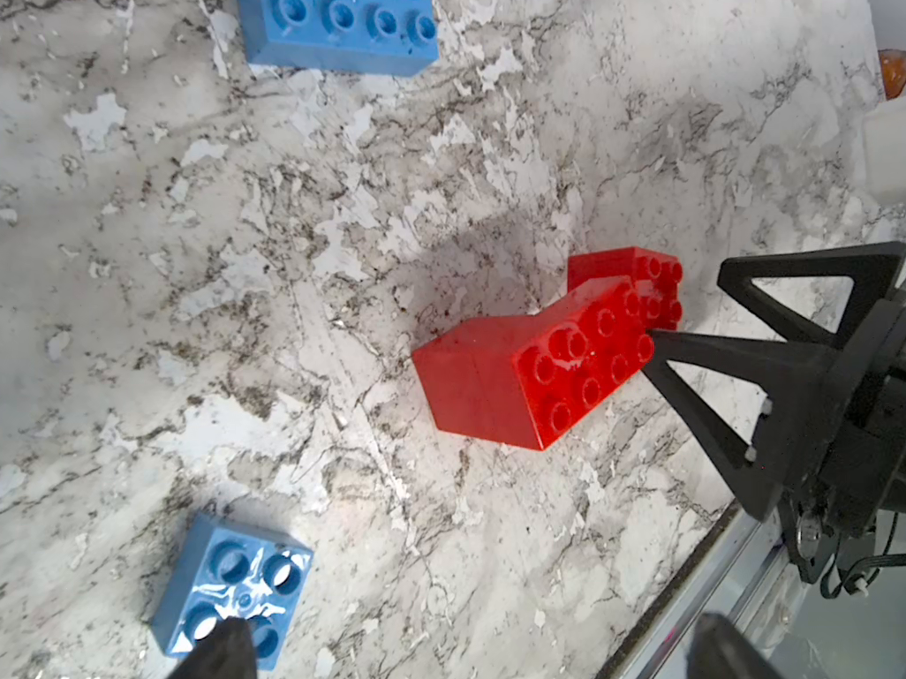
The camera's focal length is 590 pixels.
Fingertips to the small light blue square brick at (239,573), what's the distance? -> around 97 mm
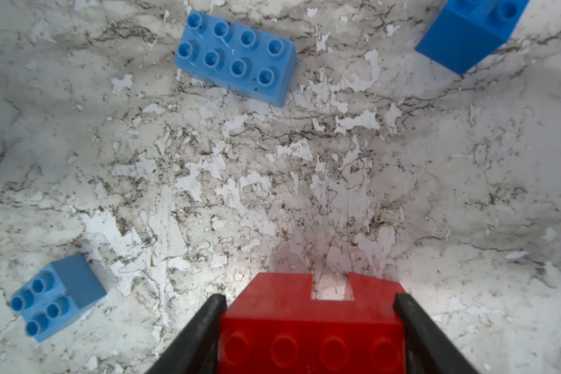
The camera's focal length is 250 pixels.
Fingertips to the dark blue square brick at (483,4), what's the distance? -> around 147 mm
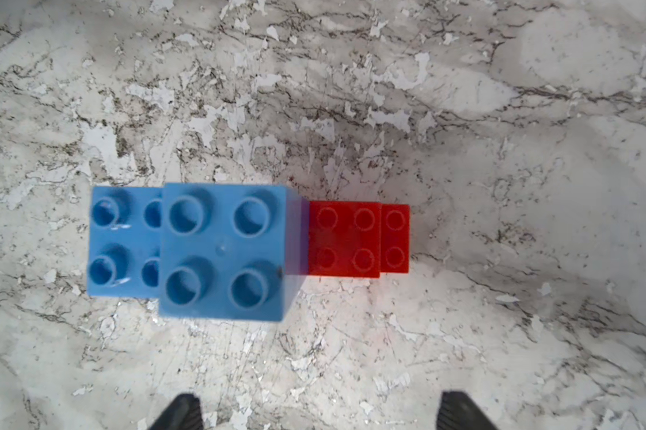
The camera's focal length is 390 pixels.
Fingertips to the small blue square lego brick at (235,230), what's the distance? -> around 47 mm
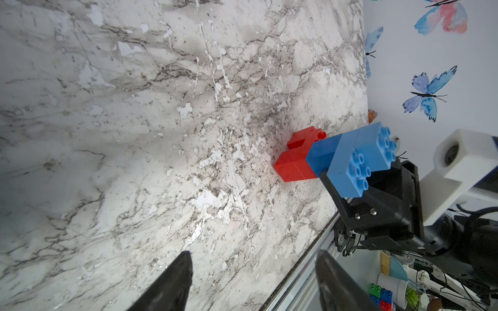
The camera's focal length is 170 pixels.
Fingertips to the blue brick at (374,145), what's the distance? -> around 134 mm
